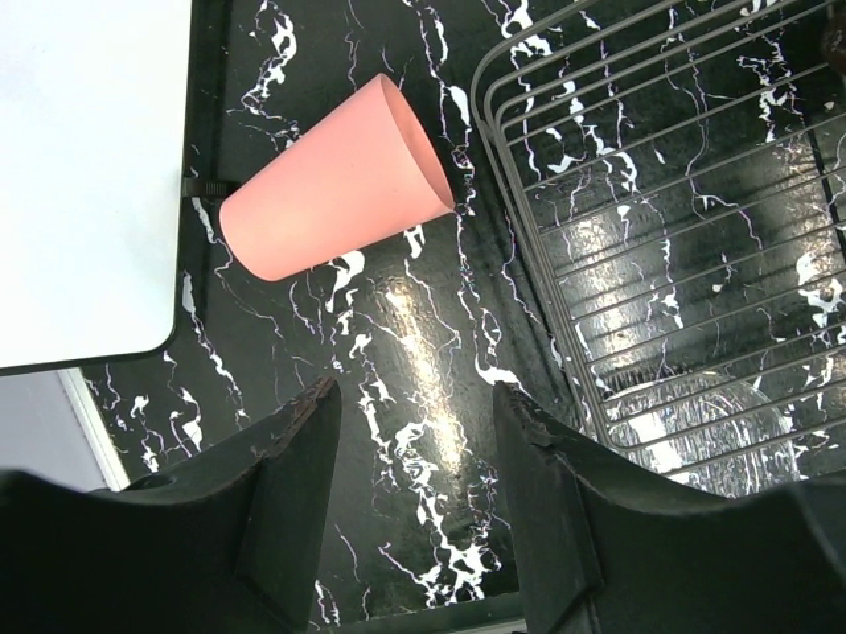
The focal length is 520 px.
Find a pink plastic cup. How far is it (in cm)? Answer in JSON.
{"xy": [337, 185], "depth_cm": 28.3}
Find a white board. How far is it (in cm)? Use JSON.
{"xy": [79, 172], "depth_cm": 30.0}
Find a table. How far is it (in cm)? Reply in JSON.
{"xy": [395, 344], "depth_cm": 37.7}
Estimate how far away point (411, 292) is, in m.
0.37
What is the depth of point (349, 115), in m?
0.28
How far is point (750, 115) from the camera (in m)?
0.32
